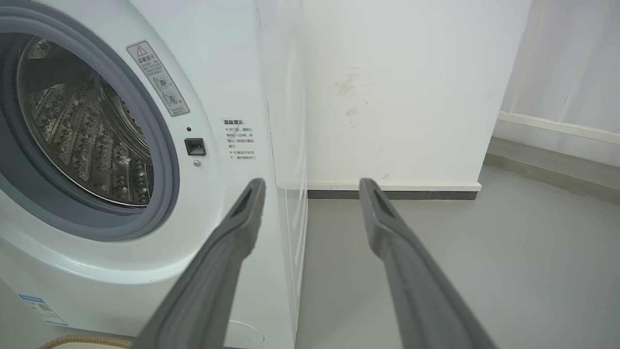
Prompt: Work out how far the spot at (131,220) is from the spot at (564,188). Answer in inches. Number only.
Response: 61.1

Prompt: the spot at (212,173) further from lens than the spot at (131,220)
Response: Nope.

Prompt: How far is the spot at (564,188) from me, looking through this camera, in inches? Number only.
Response: 39.9

